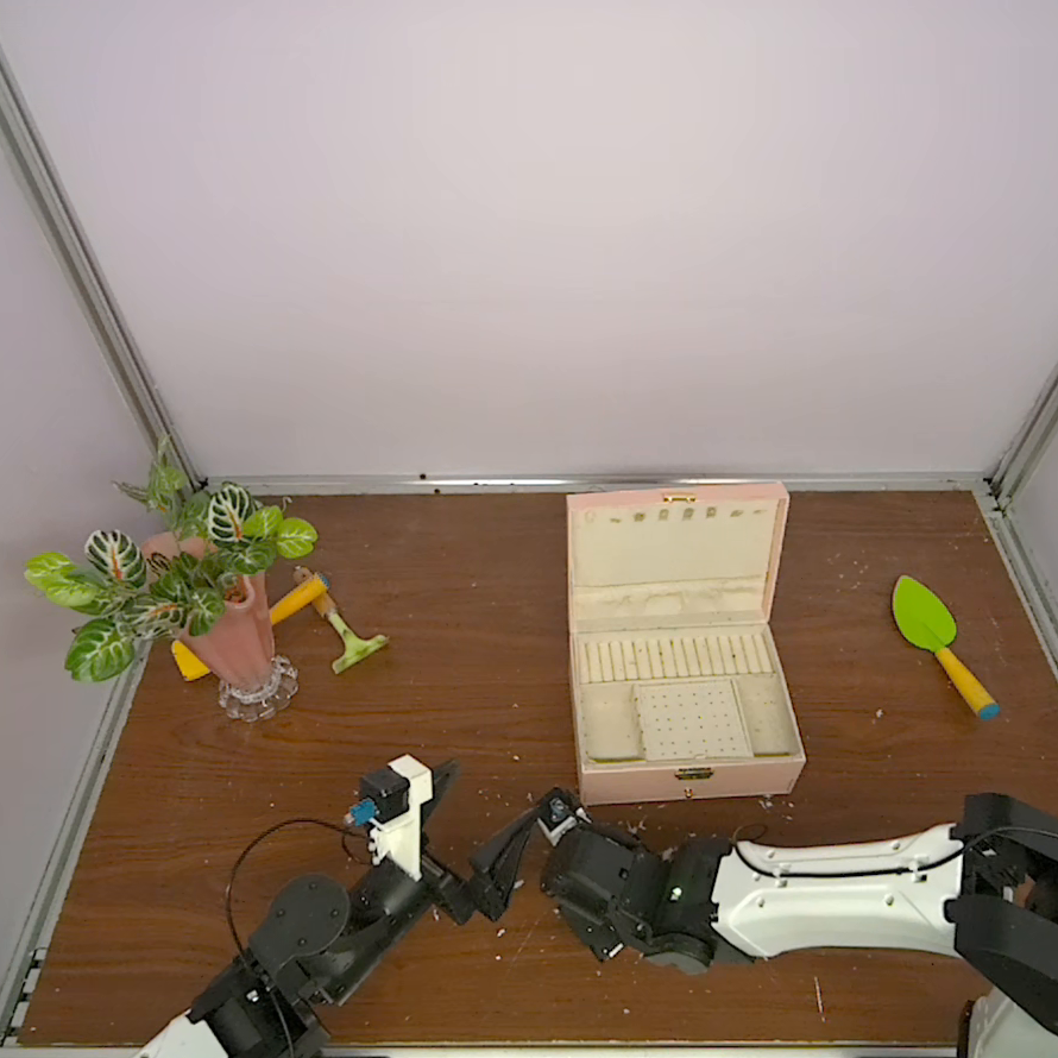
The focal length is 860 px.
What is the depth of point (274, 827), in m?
0.581
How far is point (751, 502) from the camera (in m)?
0.902
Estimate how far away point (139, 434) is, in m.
1.156
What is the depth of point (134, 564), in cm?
79.9
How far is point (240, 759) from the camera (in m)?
0.982
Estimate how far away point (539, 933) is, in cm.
84.8
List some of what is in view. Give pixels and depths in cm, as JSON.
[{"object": "green toy trowel yellow handle", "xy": [921, 616], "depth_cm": 109.1}, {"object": "potted plant pink vase", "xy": [199, 579], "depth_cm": 87.4}, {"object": "yellow green toy rake", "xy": [356, 648], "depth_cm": 105.3}]
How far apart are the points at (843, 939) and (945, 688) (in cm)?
56.3
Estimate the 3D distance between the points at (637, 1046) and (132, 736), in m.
0.651
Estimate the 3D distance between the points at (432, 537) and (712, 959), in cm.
72.1
